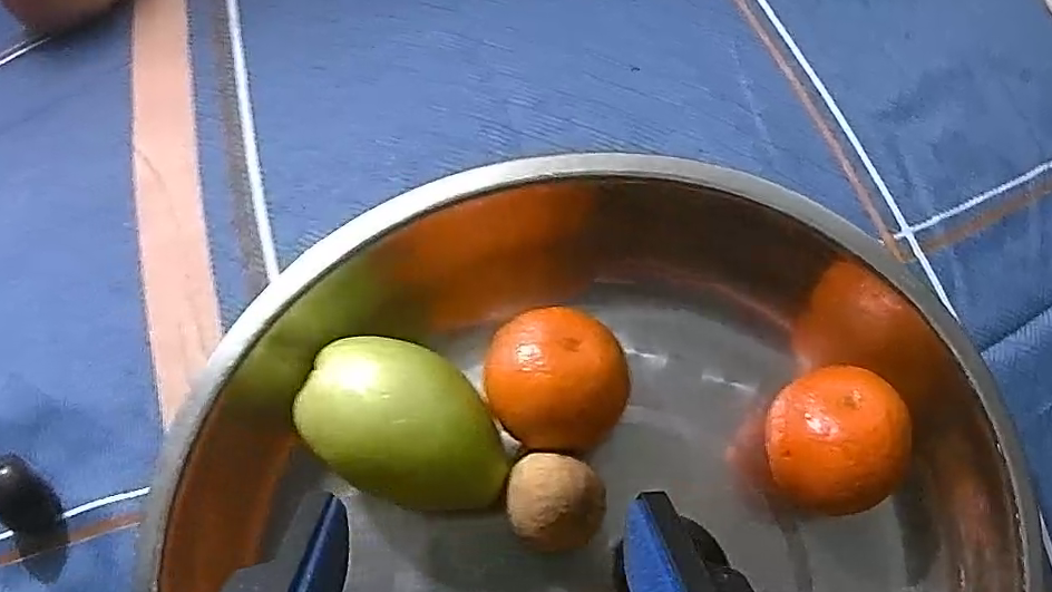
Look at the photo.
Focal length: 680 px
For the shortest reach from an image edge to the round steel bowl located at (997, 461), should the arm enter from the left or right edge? right
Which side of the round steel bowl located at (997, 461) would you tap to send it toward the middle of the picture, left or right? right
